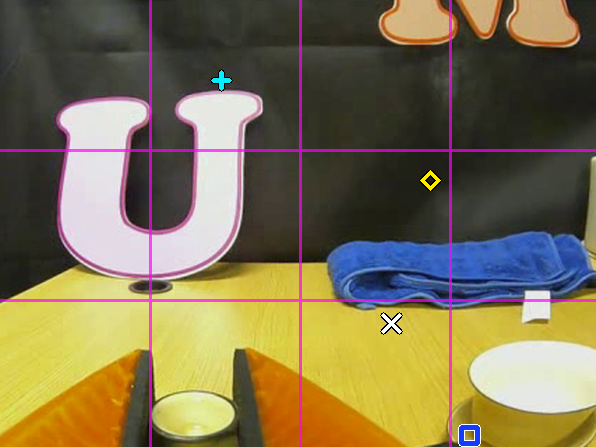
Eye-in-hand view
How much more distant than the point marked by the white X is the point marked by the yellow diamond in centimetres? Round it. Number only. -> 19
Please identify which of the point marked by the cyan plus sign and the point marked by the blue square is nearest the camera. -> point marked by the blue square
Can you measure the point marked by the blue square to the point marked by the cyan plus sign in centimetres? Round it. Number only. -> 58
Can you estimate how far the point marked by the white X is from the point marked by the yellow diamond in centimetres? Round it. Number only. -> 28
